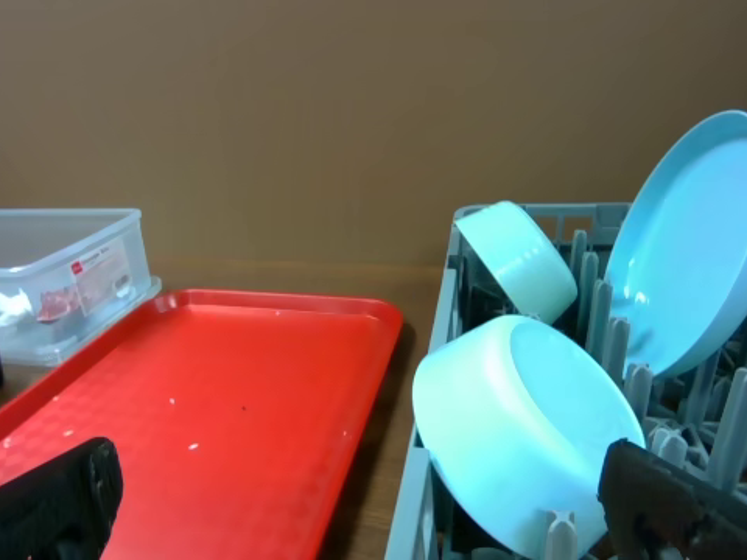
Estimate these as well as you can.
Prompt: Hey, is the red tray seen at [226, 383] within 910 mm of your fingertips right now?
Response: Yep

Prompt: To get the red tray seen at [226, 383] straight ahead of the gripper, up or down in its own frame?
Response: Down

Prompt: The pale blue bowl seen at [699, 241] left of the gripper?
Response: Nope

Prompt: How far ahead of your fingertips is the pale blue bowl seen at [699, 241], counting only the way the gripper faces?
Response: 25.5 cm

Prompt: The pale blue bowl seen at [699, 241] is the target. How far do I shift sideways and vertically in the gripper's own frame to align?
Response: 23.2 cm right; 4.9 cm down

